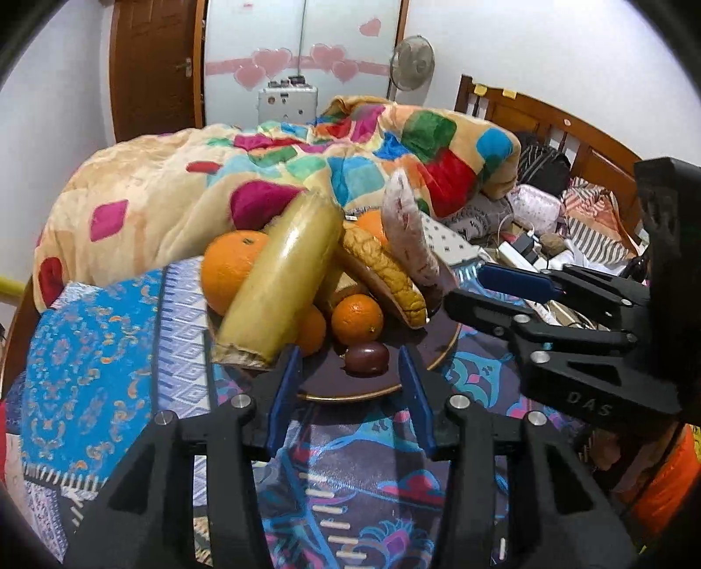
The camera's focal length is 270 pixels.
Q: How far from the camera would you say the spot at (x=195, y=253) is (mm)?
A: It's roughly 361 millimetres from the lens.
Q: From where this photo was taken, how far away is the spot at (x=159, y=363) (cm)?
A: The depth is 15.3 centimetres.
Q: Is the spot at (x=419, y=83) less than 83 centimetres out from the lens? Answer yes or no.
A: No
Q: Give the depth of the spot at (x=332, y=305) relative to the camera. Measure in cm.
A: Looks like 16.8 centimetres.
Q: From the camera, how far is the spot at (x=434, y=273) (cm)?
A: It's 17.3 centimetres away.
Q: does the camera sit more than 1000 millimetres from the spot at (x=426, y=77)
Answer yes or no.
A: Yes
